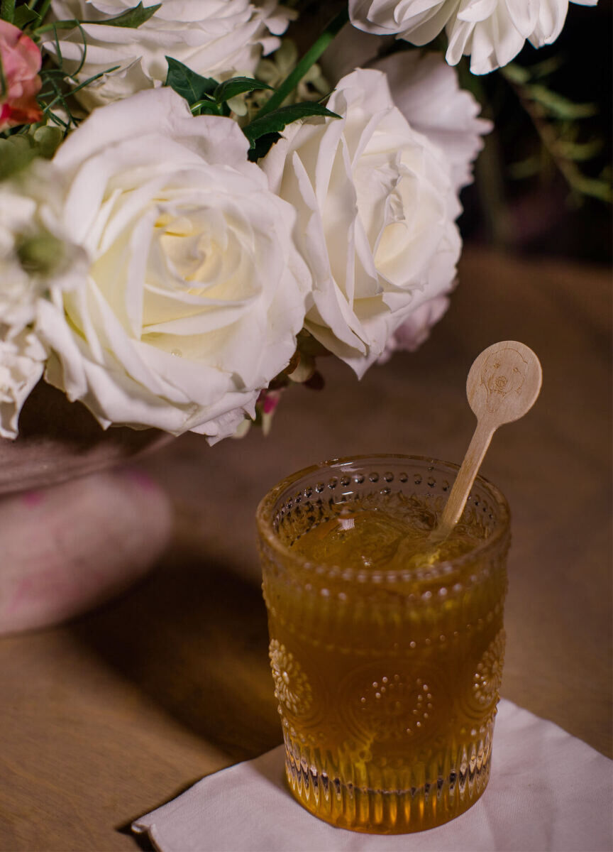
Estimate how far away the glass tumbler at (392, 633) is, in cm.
36.5
